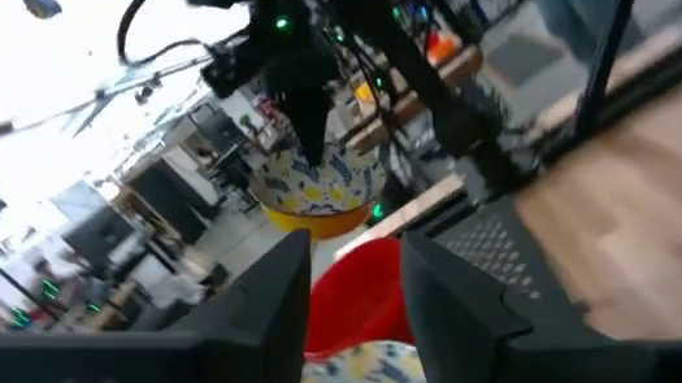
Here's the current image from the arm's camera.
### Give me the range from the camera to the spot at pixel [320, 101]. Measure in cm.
Somewhere near 39.7 cm.

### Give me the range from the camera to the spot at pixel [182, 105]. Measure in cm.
Somewhere near 467.4 cm.

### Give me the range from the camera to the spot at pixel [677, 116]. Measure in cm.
Somewhere near 62.9 cm.

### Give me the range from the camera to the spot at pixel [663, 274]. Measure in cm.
Somewhere near 44.2 cm.

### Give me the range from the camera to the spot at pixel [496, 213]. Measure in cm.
Somewhere near 43.8 cm.

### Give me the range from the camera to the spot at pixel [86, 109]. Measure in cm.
Somewhere near 418.0 cm.

